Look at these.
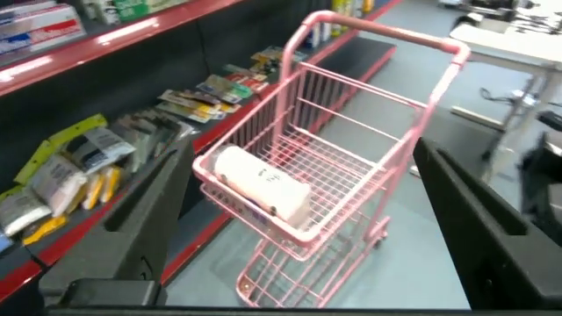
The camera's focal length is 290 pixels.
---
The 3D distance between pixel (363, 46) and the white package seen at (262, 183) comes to 1.93 m.
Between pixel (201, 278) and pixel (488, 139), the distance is 1.68 m.
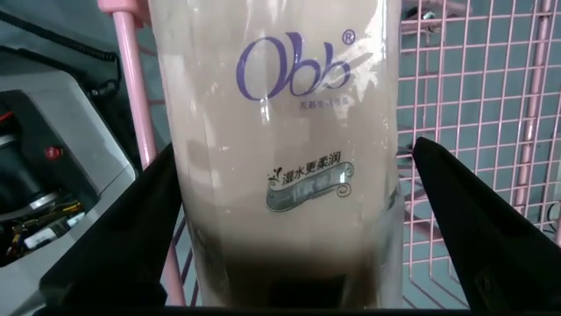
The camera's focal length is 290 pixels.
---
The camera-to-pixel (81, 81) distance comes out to 0.56 m.
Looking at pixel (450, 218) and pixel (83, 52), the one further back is pixel (83, 52).
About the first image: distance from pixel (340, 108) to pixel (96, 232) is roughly 1.84 m
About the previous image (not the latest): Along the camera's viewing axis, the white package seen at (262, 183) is 0.54 m out.
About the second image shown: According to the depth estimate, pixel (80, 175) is 0.59 m from the camera.
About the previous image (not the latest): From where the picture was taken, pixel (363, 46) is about 2.14 m away.
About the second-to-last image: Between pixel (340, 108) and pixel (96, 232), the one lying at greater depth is pixel (340, 108).
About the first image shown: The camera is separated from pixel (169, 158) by 0.11 m.
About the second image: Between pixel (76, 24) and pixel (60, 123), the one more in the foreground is pixel (60, 123).
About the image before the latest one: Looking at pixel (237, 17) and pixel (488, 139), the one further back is pixel (488, 139).
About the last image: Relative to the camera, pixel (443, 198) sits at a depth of 0.10 m.
